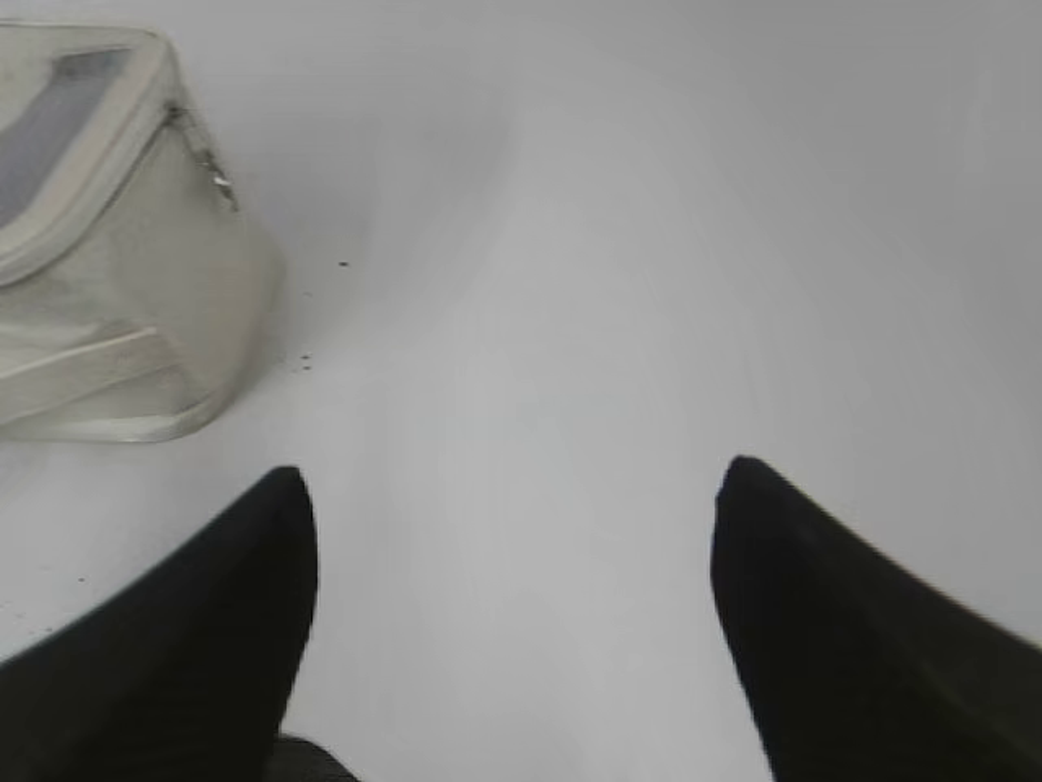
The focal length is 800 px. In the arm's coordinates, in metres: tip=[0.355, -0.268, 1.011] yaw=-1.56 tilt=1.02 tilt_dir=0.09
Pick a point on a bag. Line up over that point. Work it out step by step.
Bag: at (139, 277)
Spot straight below the gripper: (585, 756)
Error right in the picture ≈ -0.169 m
Error up in the picture ≈ 0.172 m
Picture right, in the arm's axes = (cos(yaw), sin(yaw)) = (cos(-1.56), sin(-1.56)) = (0.011, -1.000)
Picture up, in the arm's axes = (-sin(yaw), cos(yaw)) = (1.000, 0.011)
Move = error right × picture right + error up × picture up = -0.169 × (0.011, -1.000) + 0.172 × (1.000, 0.011) = (0.170, 0.171) m
New position = tip + move = (0.355, -0.268) + (0.170, 0.171) = (0.525, -0.097) m
Distance to move = √(0.170² + 0.171²) = 0.241 m
Lined up before the move (within 0.02 m)? 0.241 ≥ 0.02, so no
